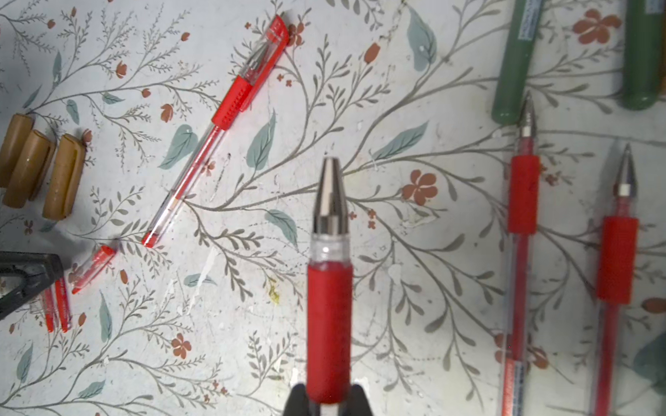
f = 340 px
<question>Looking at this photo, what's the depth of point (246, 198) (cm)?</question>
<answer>19.1 cm</answer>
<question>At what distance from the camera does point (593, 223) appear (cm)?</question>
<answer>13.2 cm</answer>
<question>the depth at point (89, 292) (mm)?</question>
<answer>232 mm</answer>
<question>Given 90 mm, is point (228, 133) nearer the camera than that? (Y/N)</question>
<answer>N</answer>
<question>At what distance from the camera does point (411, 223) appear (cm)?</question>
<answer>15.7 cm</answer>
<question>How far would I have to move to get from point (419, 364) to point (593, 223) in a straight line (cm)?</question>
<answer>9.0 cm</answer>
